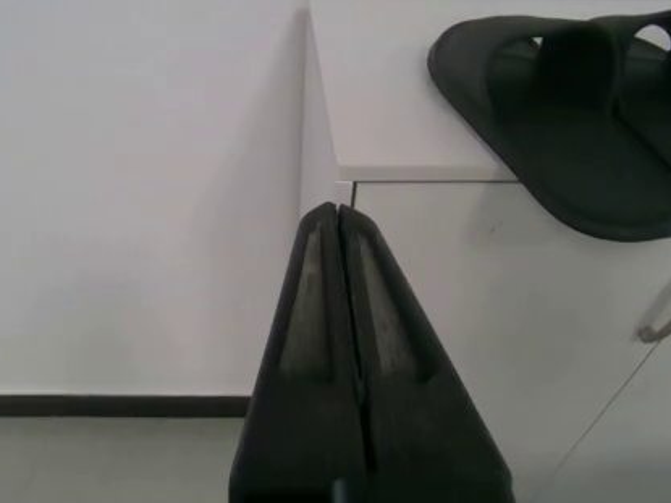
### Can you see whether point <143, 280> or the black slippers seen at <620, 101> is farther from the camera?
point <143, 280>

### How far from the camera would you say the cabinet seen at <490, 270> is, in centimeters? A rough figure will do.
roughly 21cm

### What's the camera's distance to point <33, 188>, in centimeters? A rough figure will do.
roughly 35cm

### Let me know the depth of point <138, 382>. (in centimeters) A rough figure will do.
roughly 53cm

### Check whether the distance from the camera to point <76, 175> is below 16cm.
no

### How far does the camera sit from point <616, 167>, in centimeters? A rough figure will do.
roughly 16cm

